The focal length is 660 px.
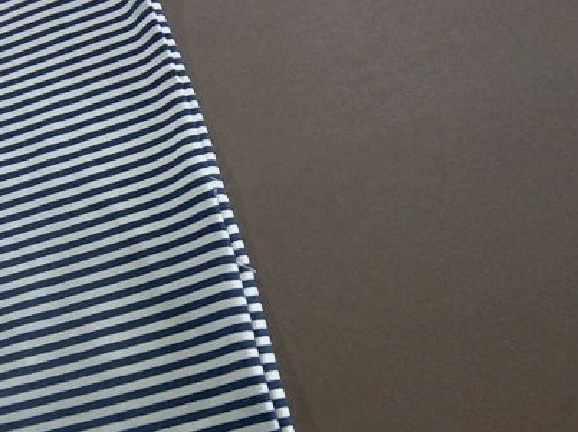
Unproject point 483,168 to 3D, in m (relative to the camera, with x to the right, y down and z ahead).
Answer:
(0.070, -0.017, 0.244)

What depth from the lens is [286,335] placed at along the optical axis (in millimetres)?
237

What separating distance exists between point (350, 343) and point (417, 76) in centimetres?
10.5

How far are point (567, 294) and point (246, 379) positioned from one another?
0.365 ft

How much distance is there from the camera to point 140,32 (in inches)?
11.14

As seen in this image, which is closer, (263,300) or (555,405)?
(555,405)

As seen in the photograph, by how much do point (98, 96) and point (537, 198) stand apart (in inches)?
6.98

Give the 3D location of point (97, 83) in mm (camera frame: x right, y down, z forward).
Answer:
(-82, -56, 280)

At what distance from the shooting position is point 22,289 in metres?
0.26

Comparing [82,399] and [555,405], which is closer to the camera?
[555,405]

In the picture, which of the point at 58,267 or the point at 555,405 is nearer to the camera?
the point at 555,405

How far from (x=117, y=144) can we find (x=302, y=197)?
81 mm

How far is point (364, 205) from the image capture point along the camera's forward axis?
0.25 meters

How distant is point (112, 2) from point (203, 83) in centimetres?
6.0

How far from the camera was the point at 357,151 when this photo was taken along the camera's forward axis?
25.4 centimetres

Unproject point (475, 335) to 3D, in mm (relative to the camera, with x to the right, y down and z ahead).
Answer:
(63, 40, 227)

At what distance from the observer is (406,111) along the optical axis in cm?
25.5

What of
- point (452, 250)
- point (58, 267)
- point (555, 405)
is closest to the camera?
point (555, 405)

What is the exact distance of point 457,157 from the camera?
0.810 ft

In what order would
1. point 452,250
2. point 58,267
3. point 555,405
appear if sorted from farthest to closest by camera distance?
point 58,267
point 452,250
point 555,405

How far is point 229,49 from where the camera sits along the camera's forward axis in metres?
0.28

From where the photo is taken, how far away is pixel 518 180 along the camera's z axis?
24.0 centimetres

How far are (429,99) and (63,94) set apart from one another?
15.2cm
